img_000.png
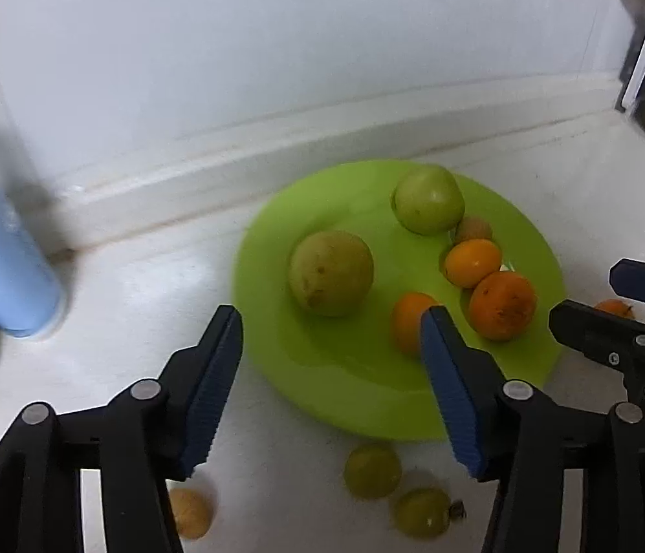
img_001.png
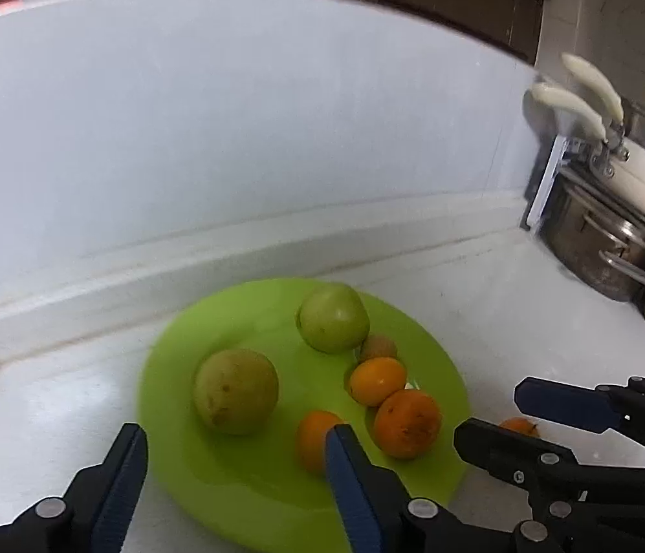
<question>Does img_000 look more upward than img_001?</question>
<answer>no</answer>
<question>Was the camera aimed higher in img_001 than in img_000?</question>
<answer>yes</answer>
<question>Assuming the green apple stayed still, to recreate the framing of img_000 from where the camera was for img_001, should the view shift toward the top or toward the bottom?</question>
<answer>toward the bottom</answer>
